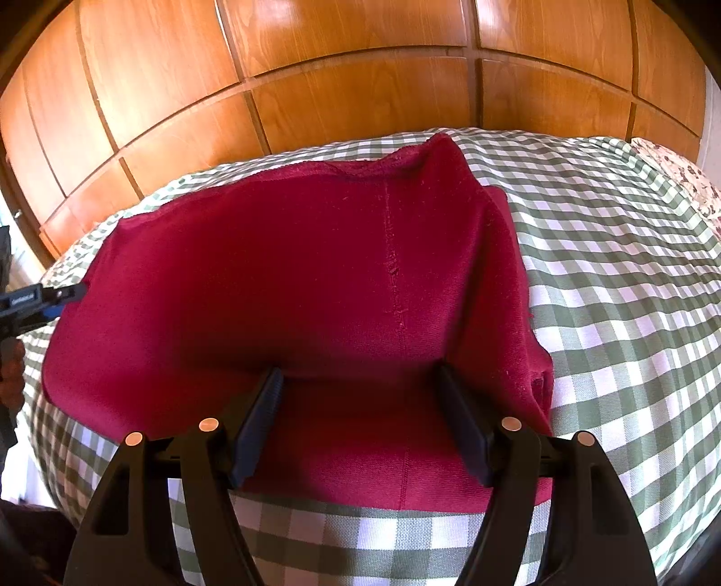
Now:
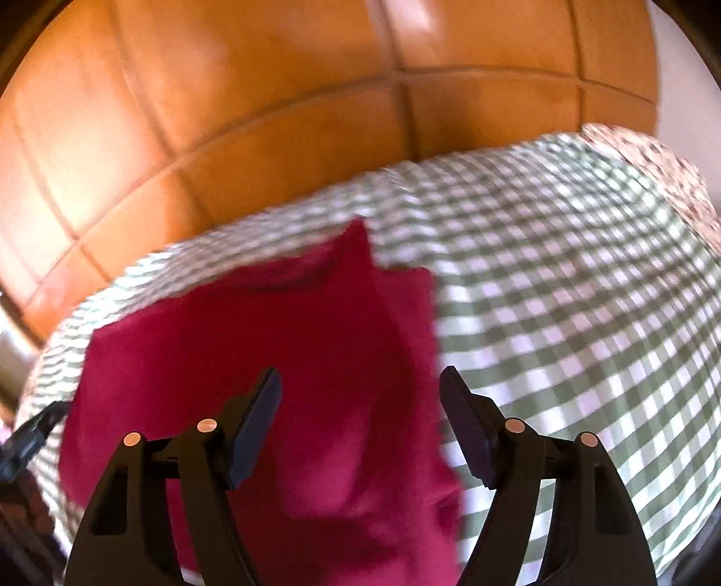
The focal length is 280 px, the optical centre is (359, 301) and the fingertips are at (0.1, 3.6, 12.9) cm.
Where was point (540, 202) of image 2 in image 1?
[592, 178]
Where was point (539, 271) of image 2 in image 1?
[593, 223]
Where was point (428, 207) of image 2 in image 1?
[494, 157]
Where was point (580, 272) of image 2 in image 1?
[626, 235]
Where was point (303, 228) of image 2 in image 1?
[374, 151]
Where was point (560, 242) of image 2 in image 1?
[609, 210]
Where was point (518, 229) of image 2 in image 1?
[574, 190]
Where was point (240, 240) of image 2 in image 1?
[302, 156]
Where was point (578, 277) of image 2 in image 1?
[625, 238]
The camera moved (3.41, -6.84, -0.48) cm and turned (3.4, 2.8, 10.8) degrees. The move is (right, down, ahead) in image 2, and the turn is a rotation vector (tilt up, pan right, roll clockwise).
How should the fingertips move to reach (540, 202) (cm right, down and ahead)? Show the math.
Match in image 1: (592, 178)
Lens distortion: too large to triangulate
Estimated depth ≈ 24.3 cm
Right of the camera ≈ 19.7 cm
Down from the camera ≈ -10.8 cm
From the fingertips = (right, down, depth) − fingertips = (19.7, -10.8, 24.3) − (0.1, 3.6, 12.9) = (19.6, -14.4, 11.4) cm
Would closing now pinch that exact spot? no
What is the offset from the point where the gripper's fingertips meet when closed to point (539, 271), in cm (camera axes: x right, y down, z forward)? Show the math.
Match in image 1: (593, 223)
Lens distortion: too large to triangulate
Estimated depth ≈ 19.1 cm
Right of the camera ≈ 14.4 cm
Down from the camera ≈ -2.5 cm
From the fingertips = (right, down, depth) − fingertips = (14.4, -2.5, 19.1) − (0.1, 3.6, 12.9) = (14.3, -6.1, 6.2) cm
Would closing now pinch that exact spot? no
